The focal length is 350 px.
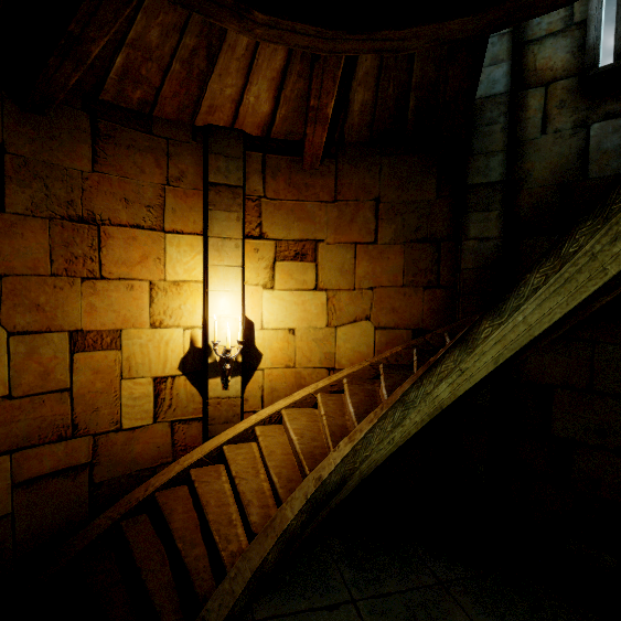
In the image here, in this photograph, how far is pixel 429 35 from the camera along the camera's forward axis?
100 inches

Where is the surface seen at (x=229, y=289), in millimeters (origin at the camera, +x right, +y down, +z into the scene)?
(-1124, -291, 4908)

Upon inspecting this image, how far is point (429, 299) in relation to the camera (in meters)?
5.15

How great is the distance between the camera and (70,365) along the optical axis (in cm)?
400

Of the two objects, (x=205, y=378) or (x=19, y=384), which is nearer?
(x=19, y=384)

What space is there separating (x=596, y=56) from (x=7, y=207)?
6705 mm

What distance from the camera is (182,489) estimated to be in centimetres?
439

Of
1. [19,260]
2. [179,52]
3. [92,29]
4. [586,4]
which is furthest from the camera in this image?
[586,4]

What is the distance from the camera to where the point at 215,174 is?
479 cm

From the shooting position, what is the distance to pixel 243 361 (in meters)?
5.08

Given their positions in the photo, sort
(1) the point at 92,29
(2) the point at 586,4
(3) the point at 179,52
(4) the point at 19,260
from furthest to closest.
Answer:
(2) the point at 586,4, (4) the point at 19,260, (3) the point at 179,52, (1) the point at 92,29

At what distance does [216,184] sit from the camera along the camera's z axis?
480cm

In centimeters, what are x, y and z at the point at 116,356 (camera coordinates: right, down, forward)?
(-244, 58, 435)

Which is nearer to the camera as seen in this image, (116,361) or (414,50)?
(414,50)

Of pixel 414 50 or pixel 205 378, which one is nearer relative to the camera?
pixel 414 50

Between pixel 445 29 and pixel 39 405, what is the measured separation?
509cm

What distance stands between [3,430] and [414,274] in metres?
5.29

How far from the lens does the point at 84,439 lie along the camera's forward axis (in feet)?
13.5

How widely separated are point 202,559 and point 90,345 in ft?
8.79

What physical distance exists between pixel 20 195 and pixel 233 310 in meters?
2.64

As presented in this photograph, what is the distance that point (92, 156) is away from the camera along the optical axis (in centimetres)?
412

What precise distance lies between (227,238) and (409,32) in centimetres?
313

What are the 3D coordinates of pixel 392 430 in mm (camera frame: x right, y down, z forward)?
(624, 919, 2694)
